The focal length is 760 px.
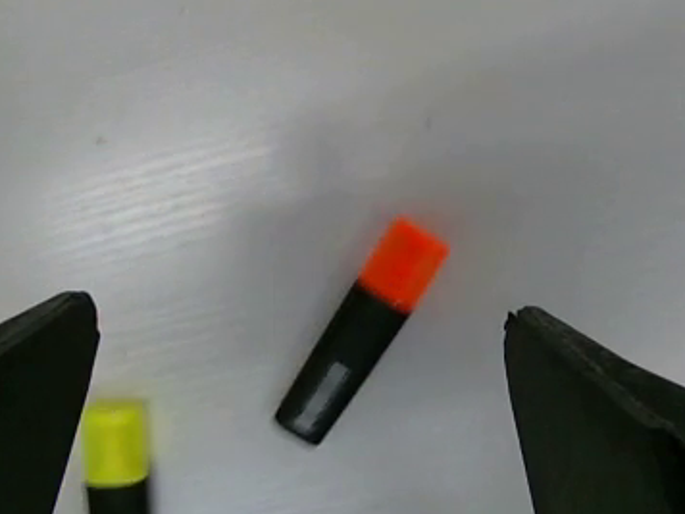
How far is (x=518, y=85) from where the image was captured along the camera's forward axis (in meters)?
0.32

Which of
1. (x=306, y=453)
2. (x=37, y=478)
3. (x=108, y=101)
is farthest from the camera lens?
(x=306, y=453)

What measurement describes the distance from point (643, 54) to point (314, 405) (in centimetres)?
20.6

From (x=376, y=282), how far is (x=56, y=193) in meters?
0.14

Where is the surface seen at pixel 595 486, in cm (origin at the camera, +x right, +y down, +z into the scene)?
(3.3, 3.0, 10.1)

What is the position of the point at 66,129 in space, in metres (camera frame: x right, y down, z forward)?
(-0.118, -0.054, 0.318)

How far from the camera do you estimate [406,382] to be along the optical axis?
1.104ft

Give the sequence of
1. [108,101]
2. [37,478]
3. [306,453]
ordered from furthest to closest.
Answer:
[306,453]
[108,101]
[37,478]

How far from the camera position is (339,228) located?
1.073ft

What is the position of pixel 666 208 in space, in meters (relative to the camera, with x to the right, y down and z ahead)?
(0.142, -0.021, 0.332)

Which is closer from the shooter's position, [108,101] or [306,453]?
[108,101]

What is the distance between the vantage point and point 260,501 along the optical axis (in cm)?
34.0

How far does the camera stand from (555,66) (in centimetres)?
32.3

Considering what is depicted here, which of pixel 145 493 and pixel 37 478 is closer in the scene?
pixel 37 478

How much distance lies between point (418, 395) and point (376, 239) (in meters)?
0.07

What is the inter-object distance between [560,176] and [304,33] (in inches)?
4.96

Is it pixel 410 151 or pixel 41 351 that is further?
pixel 410 151

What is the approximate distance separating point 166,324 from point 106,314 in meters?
0.03

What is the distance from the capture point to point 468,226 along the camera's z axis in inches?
12.97

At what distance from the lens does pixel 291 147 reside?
12.69 inches

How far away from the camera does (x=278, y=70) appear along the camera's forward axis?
0.32 meters

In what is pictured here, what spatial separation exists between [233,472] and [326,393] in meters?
0.06

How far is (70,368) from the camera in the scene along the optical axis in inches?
5.46
